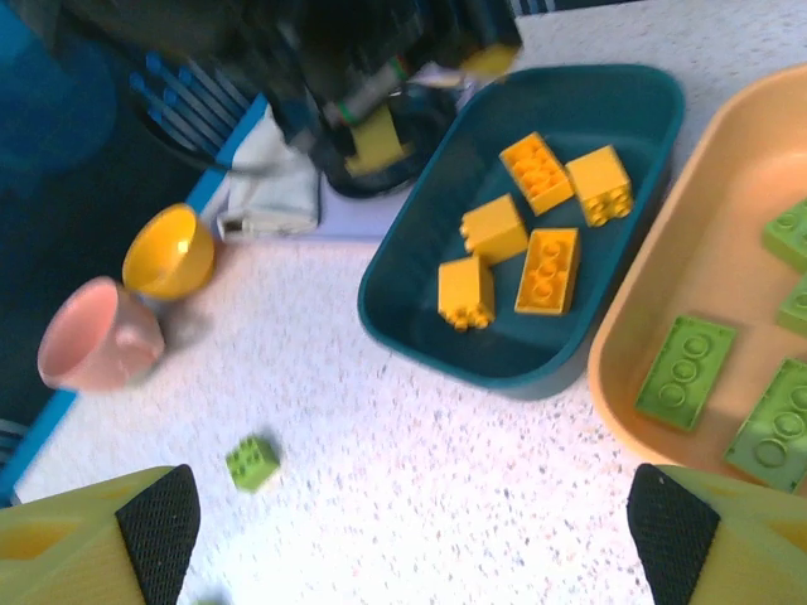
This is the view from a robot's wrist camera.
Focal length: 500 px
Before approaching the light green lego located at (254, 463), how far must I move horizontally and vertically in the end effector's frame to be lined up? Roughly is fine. 5 in to the left, 8 in down
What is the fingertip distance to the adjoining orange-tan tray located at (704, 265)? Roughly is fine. 11 in
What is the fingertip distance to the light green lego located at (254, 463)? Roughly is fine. 13 in
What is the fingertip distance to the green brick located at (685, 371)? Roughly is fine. 10 in
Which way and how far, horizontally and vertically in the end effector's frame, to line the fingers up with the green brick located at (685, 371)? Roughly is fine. 6 in to the right, 3 in down
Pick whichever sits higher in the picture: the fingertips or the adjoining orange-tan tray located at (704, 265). the adjoining orange-tan tray located at (704, 265)
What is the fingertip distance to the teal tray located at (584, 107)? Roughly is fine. 14 in
